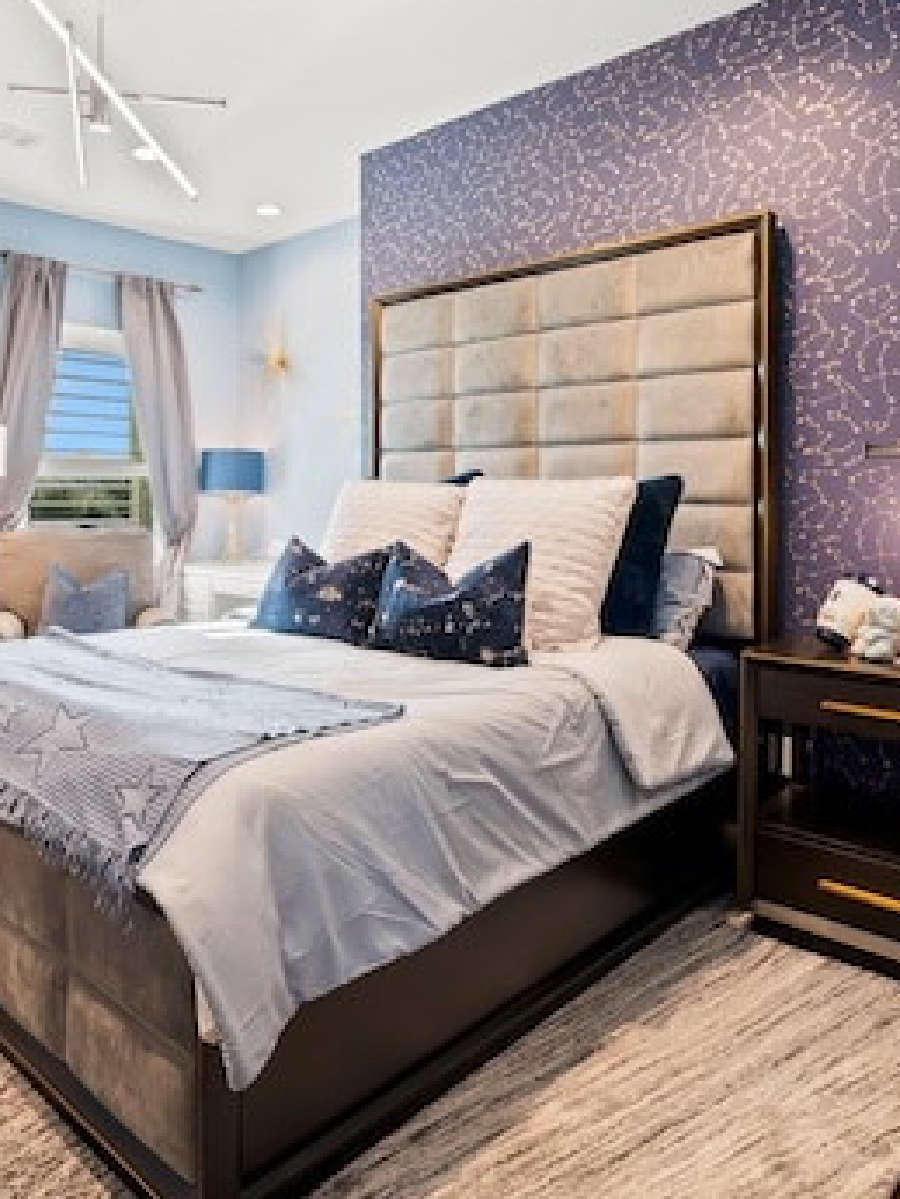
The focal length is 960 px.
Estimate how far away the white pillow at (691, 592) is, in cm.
285.6
